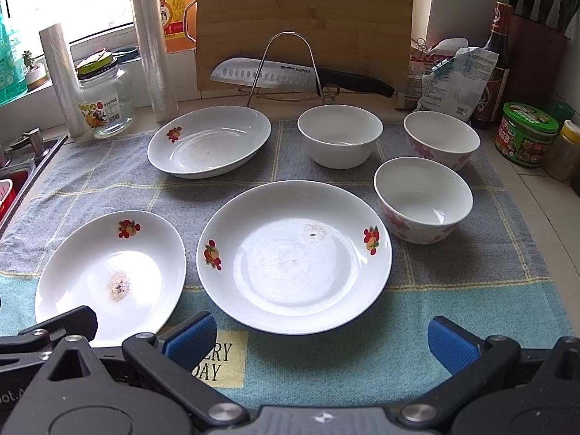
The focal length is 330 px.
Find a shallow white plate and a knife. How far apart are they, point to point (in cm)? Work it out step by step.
Shallow white plate: at (289, 259), depth ≈ 32.5 cm
Knife: at (237, 70), depth ≈ 46.6 cm
Offset in the image plane ≈ 31.1 cm
Depth offset = 46.6 - 32.5 = 14.1 cm
Distance = sqrt(offset in the image plane^2 + depth offset^2) = sqrt(31.1^2 + 14.1^2) = 34.1 cm
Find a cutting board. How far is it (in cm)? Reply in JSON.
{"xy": [348, 0], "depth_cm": 42.3}
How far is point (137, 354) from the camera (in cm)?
7.4
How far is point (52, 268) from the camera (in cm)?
27.0
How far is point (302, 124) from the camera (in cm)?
41.4
